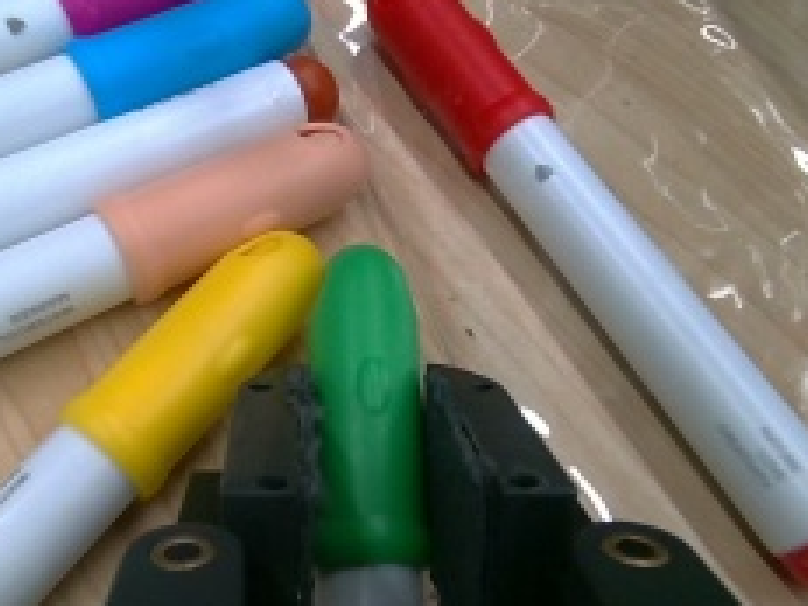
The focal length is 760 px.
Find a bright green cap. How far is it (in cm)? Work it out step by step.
Position in the image: (362, 324)
Edge pixels: (321, 408), (416, 405)
Size in the image = sqrt((416 - 321)^2 + (408 - 405)^2) = 95 px
Real size: about 1.1 cm
Depth = focal length * real size / size in the image = 760 * 1.1 / 95 = 8.8 cm
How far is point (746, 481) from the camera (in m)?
0.12
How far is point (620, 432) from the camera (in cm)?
12.7
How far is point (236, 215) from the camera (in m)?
0.12
